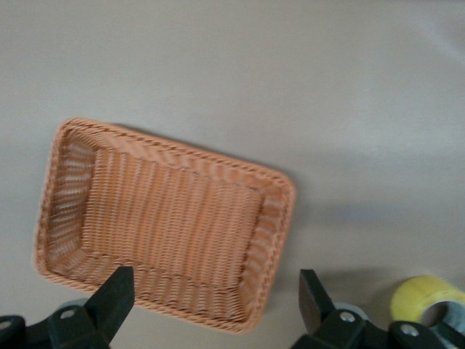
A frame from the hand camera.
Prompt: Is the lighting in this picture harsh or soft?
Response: The lighting is fairly soft, with faint shadows and a dull sheen on the surface.

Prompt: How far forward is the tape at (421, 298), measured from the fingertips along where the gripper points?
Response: 9.7 inches

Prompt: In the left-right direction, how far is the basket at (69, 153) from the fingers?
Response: Left by 9.1 inches

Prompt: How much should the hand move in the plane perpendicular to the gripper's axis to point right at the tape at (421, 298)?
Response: Right by 11.5 inches; down by 5.6 inches

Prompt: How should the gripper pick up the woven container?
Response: Pinch it by the rim.

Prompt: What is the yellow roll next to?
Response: It is next to the black gripper finger on the right.

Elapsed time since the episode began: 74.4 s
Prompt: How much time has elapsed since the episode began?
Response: 74.4 s have elapsed since the episode began.

